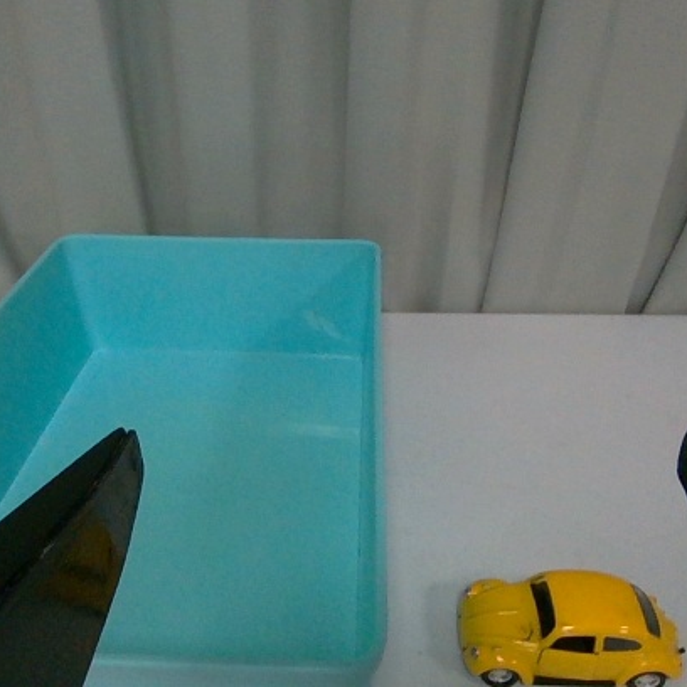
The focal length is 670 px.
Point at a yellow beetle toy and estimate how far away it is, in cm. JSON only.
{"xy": [569, 630], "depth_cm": 30.5}
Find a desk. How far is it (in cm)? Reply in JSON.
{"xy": [612, 403], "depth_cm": 51.0}
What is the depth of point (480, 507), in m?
0.423
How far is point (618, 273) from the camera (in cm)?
58.5
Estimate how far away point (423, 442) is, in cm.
47.2
